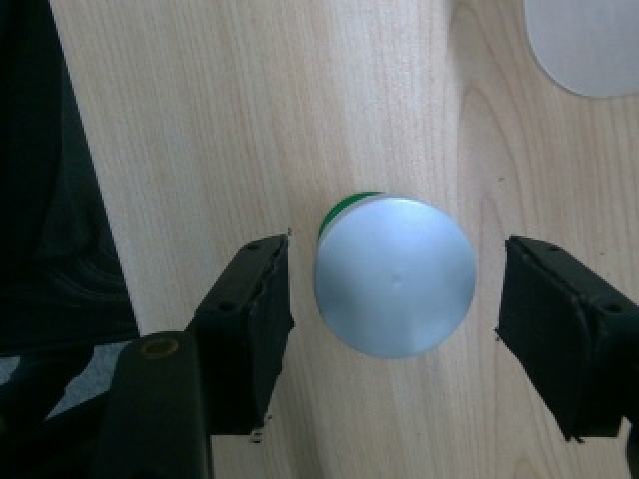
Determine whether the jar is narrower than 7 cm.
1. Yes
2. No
1.

